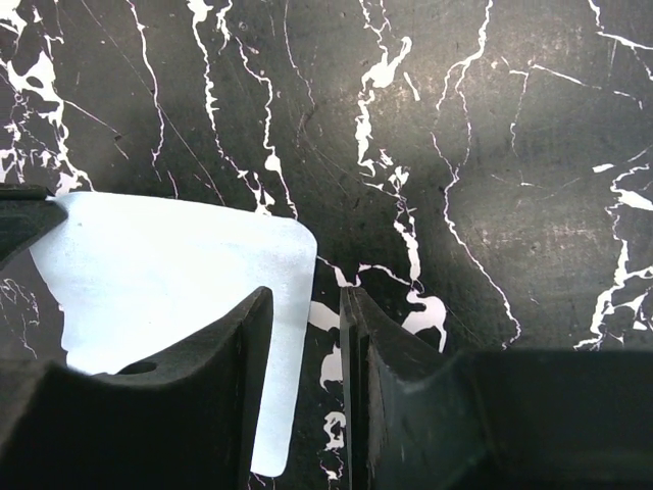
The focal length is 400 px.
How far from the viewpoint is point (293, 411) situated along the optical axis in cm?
19.8

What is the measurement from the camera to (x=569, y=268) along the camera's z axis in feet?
0.498

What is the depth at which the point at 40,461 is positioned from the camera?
29mm

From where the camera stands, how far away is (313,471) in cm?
20.3

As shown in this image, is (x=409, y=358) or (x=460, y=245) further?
(x=460, y=245)

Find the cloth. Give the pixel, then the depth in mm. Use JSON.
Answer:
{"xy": [164, 265], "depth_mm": 194}

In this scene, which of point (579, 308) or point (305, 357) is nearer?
point (579, 308)

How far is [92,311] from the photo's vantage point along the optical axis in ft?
0.688

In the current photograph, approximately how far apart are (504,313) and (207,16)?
0.171m

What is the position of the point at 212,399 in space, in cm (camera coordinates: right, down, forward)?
(-1.8, 2.3, 6.1)

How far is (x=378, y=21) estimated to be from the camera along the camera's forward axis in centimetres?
14.8

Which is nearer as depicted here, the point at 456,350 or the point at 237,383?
the point at 237,383

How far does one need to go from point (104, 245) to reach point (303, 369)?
11.4cm

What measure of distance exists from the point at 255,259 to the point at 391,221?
0.064 metres

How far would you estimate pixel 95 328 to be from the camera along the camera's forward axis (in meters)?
0.213

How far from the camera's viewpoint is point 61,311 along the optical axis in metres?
0.221

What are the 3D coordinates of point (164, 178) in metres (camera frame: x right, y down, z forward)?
(-0.075, -0.033, 0.185)
